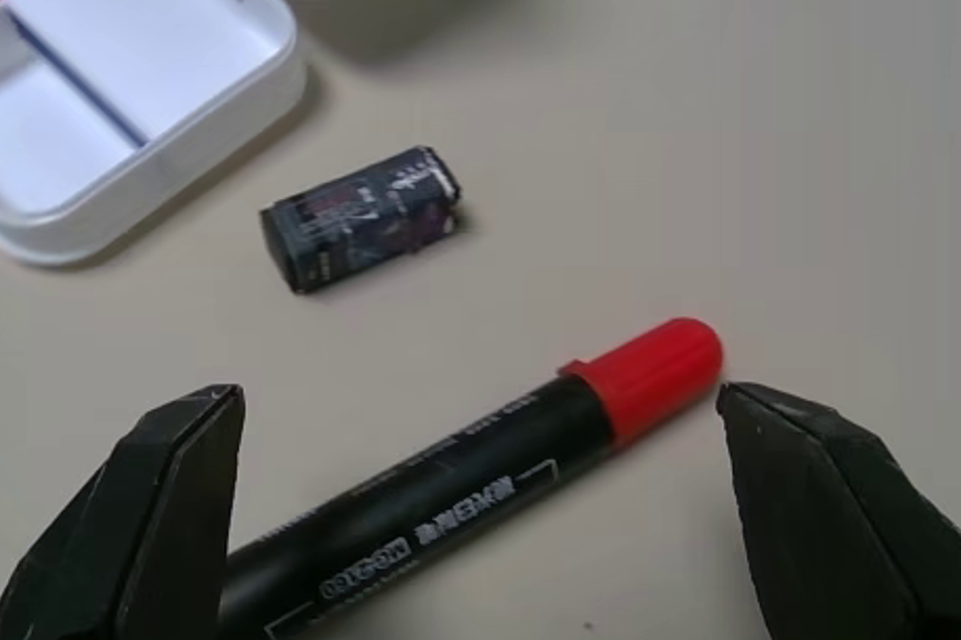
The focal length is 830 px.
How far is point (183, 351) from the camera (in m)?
0.178
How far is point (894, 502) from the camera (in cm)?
8.6
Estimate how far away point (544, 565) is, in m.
0.163
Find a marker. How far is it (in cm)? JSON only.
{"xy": [319, 565], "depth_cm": 15.0}
